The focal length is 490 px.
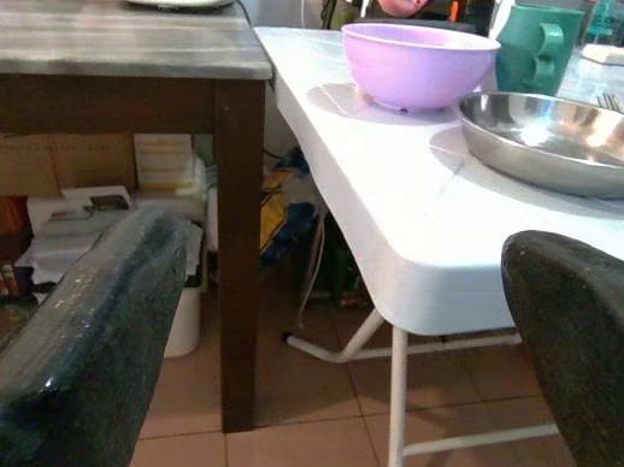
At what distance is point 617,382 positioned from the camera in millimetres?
67

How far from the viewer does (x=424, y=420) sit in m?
1.023

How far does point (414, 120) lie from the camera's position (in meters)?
0.418

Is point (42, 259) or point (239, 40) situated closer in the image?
point (239, 40)

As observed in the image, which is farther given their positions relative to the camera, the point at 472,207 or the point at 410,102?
the point at 410,102

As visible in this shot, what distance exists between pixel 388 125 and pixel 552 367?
341 mm

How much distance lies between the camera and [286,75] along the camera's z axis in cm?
53.8

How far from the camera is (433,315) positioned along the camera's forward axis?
235 mm

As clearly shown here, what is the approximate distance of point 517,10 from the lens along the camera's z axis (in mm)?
432

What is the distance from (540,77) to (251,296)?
1.729 feet

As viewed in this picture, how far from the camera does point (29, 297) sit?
1.226 m

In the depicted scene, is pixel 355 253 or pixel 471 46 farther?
pixel 471 46

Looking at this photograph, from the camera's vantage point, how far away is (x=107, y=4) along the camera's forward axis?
0.881 meters

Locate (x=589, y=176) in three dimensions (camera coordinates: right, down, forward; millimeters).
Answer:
(164, -34, 288)

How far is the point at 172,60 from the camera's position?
21.58 inches

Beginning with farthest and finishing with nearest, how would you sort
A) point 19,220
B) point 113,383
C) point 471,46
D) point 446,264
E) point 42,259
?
point 19,220
point 42,259
point 471,46
point 446,264
point 113,383

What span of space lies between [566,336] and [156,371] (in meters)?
0.068

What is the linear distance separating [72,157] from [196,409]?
1.944 feet

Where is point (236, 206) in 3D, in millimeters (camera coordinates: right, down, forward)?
(-105, -39, 687)

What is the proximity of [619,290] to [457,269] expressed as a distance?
157mm

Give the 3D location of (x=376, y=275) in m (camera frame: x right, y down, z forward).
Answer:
(0.033, 0.021, 0.257)

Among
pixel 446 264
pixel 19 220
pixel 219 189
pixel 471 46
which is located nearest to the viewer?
pixel 446 264

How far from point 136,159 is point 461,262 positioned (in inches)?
40.12
